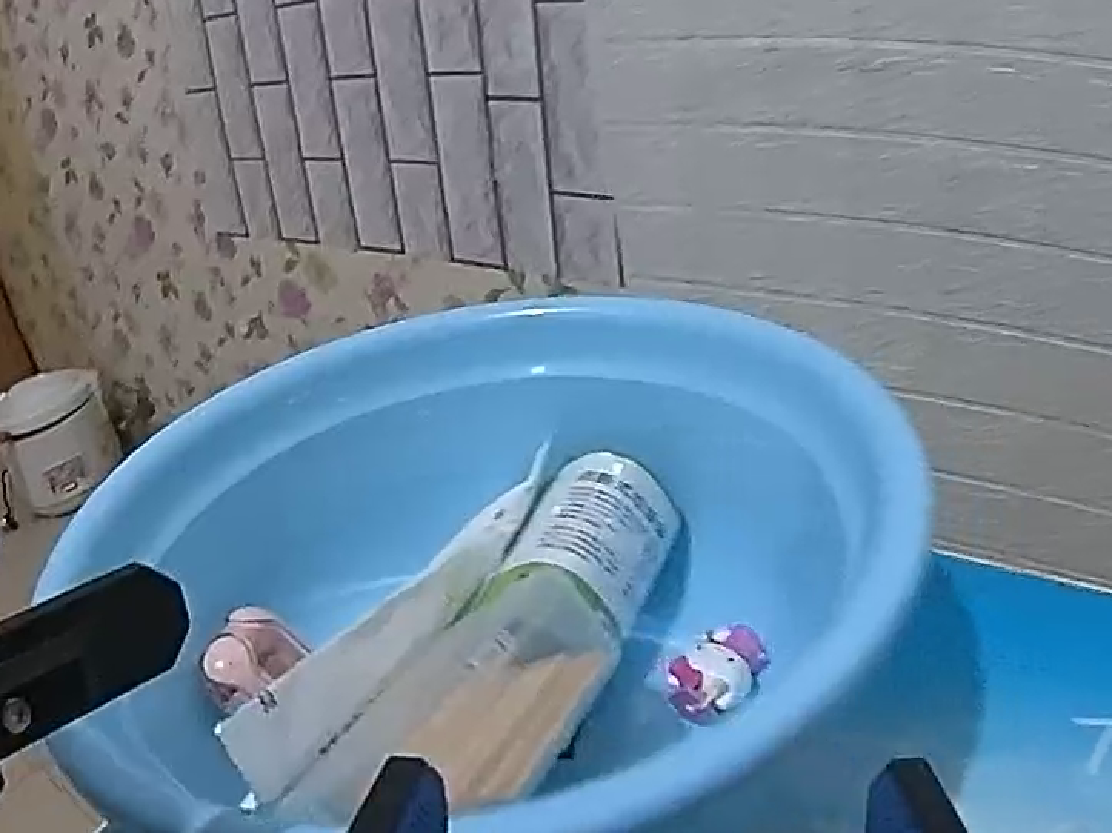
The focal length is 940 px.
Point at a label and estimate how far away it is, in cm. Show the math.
Location: (605, 524)
Edge pixels: (542, 501), (660, 566)
Size in the image = sqrt((660 - 542)**2 + (566 - 501)**2) = 135 px
Physical size ~ 4.6 cm
Distance = focal length * physical size / size in the image = 940 * 4.6 / 135 = 32.0 cm
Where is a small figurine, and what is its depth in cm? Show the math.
Location: (715, 670)
Edge pixels: (673, 705), (760, 640)
Size in the image = sqrt((760 - 673)**2 + (705 - 640)**2) = 109 px
Physical size ~ 3.6 cm
Distance = focal length * physical size / size in the image = 940 * 3.6 / 109 = 31.0 cm
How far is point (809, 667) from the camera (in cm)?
18.1
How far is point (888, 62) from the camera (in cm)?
63.8
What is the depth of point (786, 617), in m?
0.299
